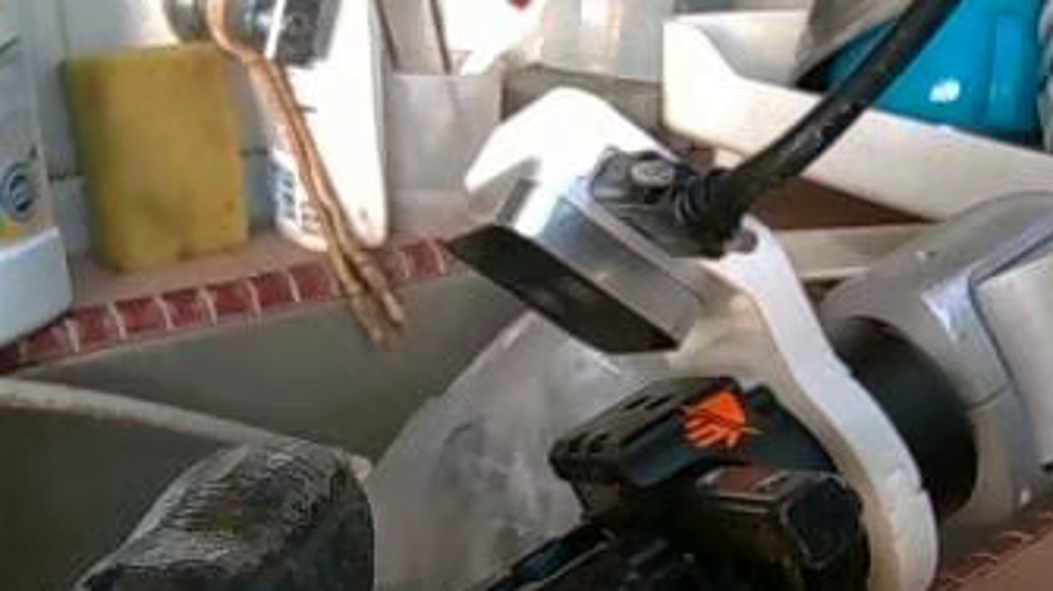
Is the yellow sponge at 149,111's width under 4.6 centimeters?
No
